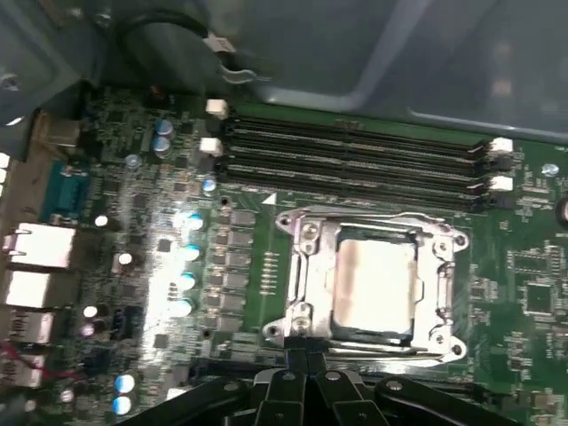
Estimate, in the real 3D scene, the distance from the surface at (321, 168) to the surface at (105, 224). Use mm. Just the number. 113
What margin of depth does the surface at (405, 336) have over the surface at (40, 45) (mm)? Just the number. 57
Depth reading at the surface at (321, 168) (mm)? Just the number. 188
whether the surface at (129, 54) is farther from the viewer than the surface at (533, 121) No
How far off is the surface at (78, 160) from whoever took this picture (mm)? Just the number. 178
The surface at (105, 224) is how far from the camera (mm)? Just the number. 169
